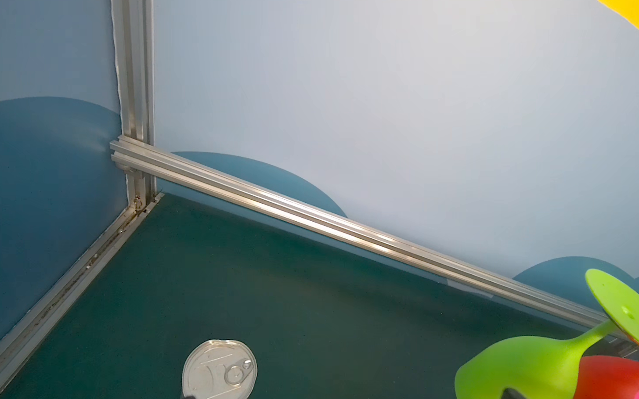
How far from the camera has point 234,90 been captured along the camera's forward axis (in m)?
0.47

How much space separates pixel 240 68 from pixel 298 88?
82 millimetres

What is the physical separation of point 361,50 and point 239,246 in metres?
0.34

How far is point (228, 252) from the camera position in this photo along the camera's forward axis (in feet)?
1.62

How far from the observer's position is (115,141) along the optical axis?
0.47 metres

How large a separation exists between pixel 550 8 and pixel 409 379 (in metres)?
0.50

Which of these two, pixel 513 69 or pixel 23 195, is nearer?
pixel 23 195

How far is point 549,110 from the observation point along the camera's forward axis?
42.4 centimetres

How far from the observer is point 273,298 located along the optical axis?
1.494 feet

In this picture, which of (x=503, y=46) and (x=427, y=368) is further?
(x=427, y=368)

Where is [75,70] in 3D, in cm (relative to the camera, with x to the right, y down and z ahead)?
(-27.3, -13.3, 38.4)

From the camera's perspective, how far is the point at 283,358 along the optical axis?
39.2 cm

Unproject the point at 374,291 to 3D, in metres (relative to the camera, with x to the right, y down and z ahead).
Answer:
(0.105, 0.164, 0.533)

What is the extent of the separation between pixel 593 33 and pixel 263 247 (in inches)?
21.55

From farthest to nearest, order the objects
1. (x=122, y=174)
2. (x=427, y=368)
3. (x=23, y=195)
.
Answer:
1. (x=122, y=174)
2. (x=427, y=368)
3. (x=23, y=195)

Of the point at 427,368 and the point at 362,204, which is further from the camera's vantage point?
the point at 362,204

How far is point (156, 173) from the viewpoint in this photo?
19.12 inches

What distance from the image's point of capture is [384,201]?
0.54 m

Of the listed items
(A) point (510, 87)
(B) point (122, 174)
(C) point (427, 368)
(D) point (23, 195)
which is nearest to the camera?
(D) point (23, 195)

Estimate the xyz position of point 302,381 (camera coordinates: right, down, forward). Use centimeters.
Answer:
(-2.2, 22.9, 37.6)

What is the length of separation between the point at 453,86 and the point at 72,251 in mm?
567

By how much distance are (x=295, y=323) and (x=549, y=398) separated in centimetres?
31.8

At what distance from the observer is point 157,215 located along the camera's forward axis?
1.664ft
